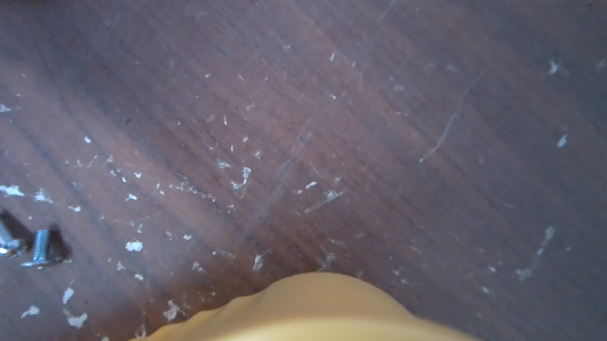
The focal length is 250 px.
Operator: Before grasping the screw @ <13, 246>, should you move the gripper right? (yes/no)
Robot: no
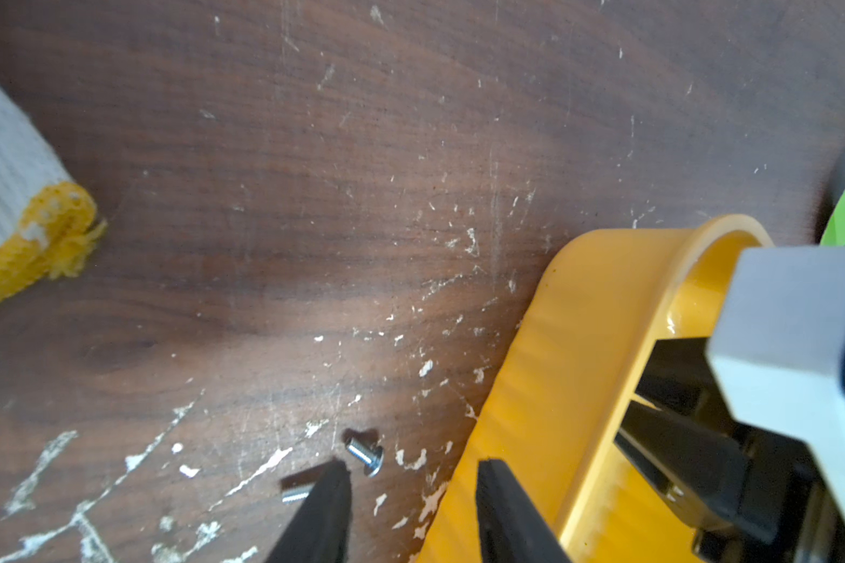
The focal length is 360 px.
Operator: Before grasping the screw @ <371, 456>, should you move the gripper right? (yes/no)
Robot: no
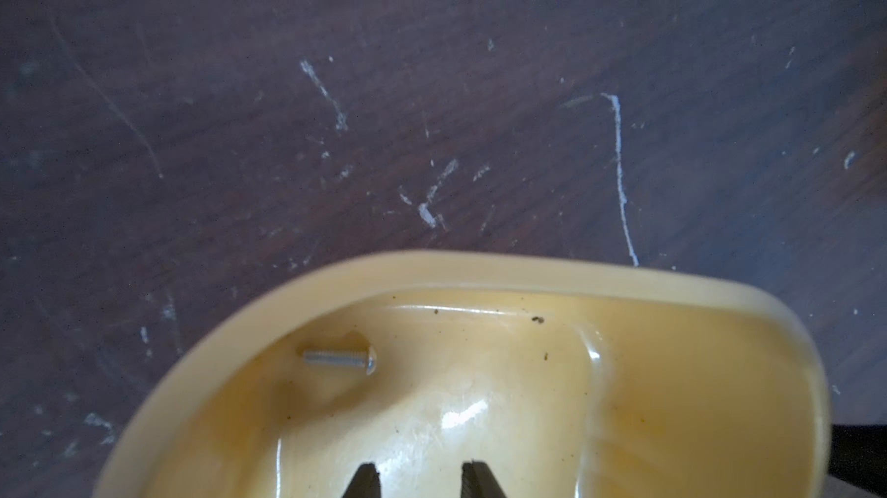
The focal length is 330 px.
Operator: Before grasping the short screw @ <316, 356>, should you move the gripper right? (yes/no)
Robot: no
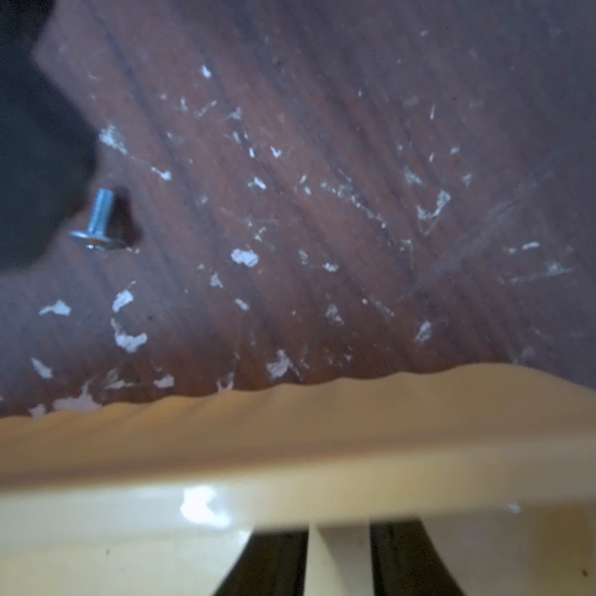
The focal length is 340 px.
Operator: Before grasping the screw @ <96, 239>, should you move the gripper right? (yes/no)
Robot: no
